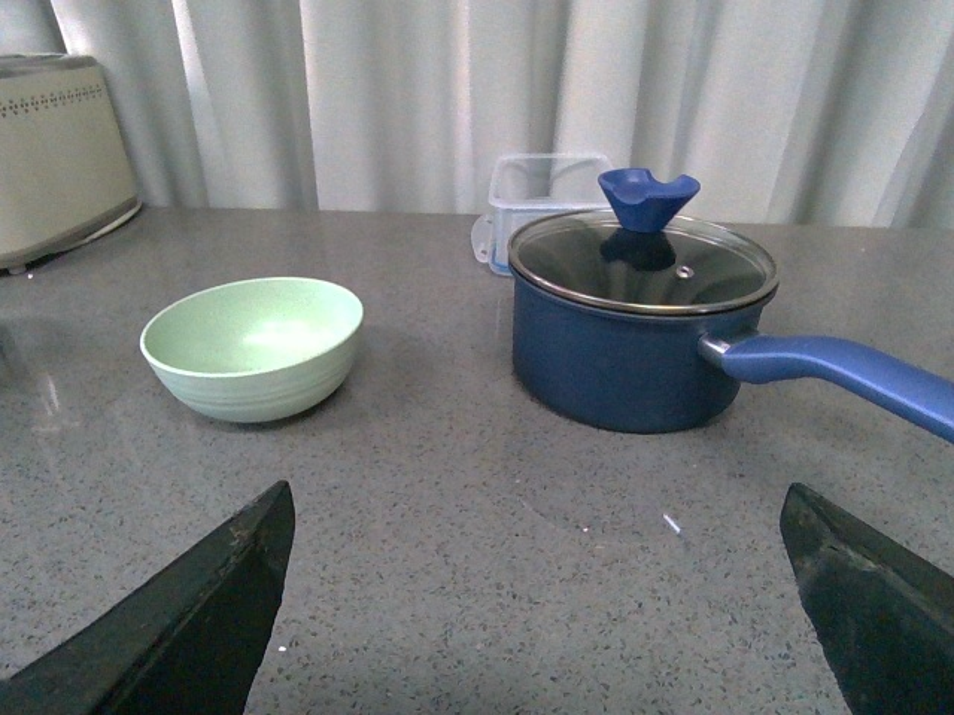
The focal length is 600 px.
The distance separating the long handle at pixel (841,376) from the fingertips is 9.0 in.
